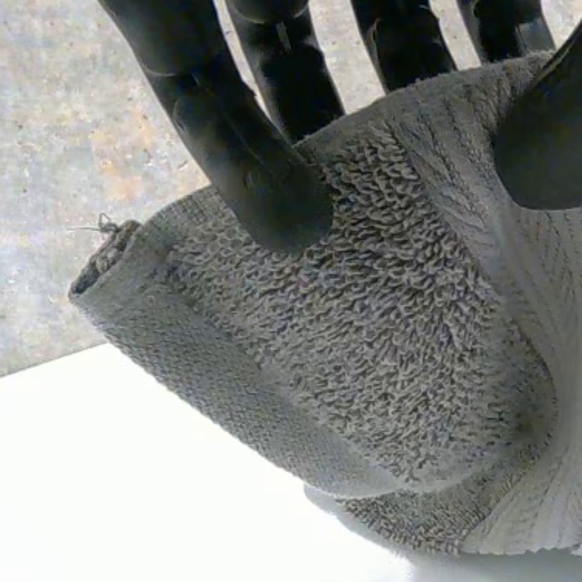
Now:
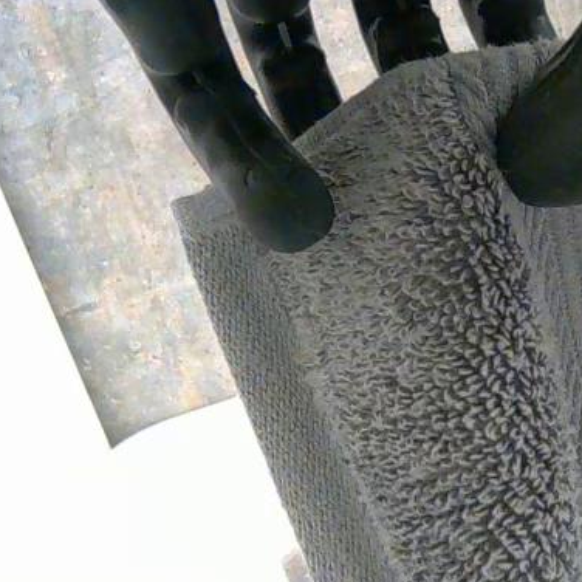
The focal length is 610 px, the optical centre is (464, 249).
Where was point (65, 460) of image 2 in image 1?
out of view
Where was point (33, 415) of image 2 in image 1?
out of view
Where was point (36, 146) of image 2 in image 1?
out of view
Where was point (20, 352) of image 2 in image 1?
out of view
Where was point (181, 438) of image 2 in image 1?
out of view
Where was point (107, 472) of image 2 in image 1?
out of view
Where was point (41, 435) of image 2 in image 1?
out of view
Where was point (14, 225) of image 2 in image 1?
out of view
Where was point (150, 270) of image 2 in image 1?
out of view
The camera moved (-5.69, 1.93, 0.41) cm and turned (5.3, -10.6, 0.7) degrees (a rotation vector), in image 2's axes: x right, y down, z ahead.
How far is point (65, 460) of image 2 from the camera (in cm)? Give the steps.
In image 1: out of view, so can't triangulate
Depth by eye ≈ 53.6 cm
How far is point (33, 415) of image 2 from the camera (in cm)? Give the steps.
In image 1: out of view, so can't triangulate
Depth by eye ≈ 51.6 cm
